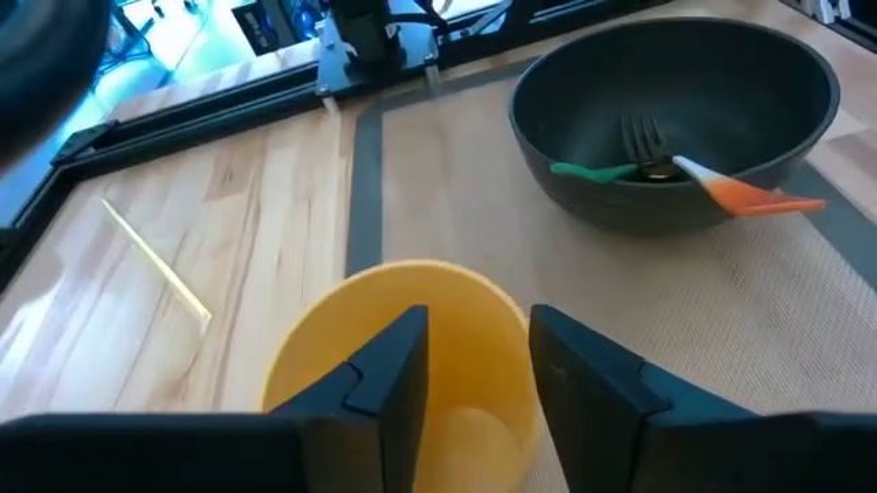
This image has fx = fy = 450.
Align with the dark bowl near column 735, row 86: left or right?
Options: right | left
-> right
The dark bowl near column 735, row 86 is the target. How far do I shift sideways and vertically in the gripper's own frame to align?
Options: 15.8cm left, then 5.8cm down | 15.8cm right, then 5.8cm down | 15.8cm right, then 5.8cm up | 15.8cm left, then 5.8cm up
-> 15.8cm right, then 5.8cm up
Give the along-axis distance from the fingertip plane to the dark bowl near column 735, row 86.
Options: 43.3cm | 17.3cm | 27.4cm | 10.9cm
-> 17.3cm
